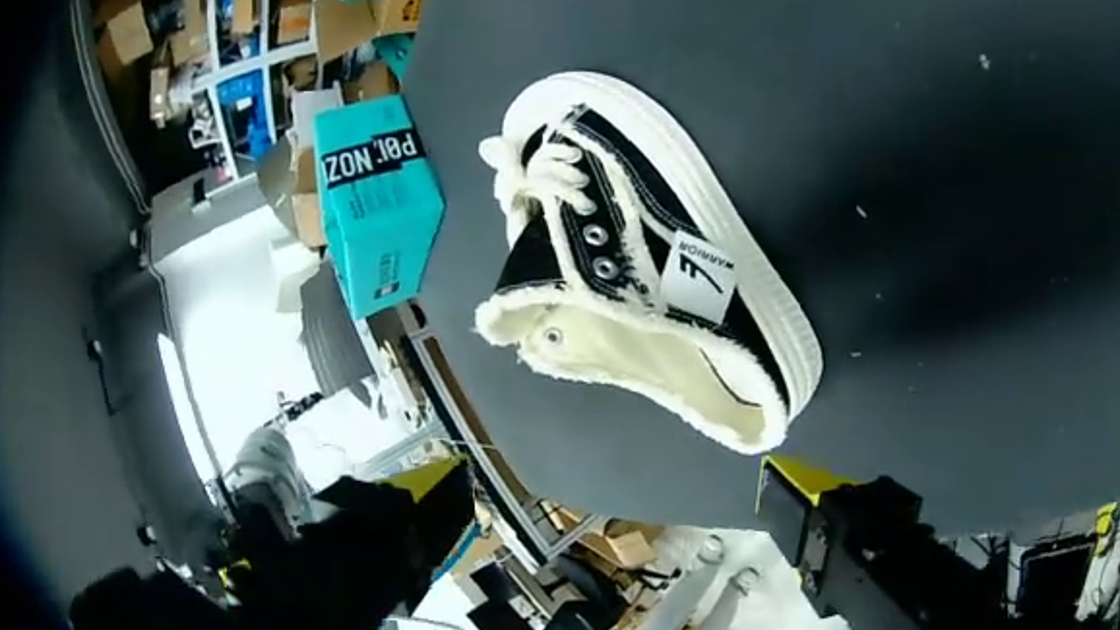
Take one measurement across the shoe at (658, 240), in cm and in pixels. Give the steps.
Real size ~ 13.6 cm
Edge pixels: (602, 382), (695, 148)
Size in pixels = sqrt((695 - 602)**2 + (382 - 148)**2) = 252 px
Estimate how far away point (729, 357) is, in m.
0.177
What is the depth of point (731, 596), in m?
1.482
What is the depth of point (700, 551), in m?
1.635
